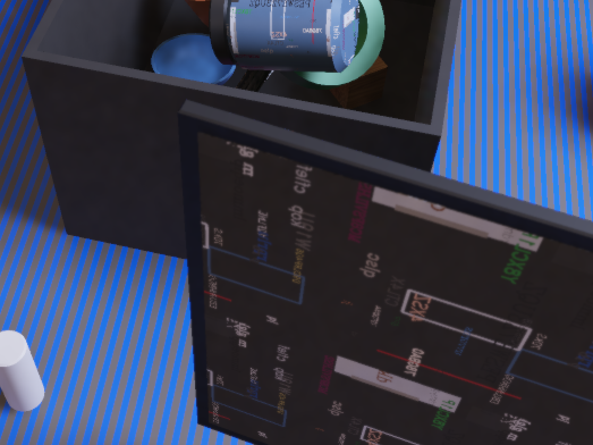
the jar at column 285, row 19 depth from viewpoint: 68.7cm
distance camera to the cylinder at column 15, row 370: 65.1cm
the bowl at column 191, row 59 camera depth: 91.2cm
